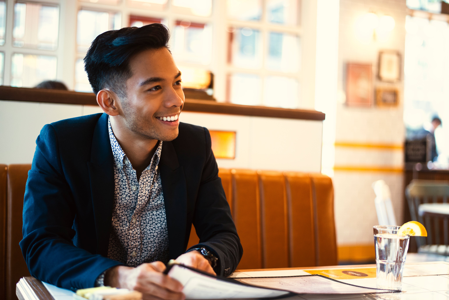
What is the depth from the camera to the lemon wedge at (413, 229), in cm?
101.2
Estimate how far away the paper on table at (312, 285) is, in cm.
97.0
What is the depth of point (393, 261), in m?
0.991
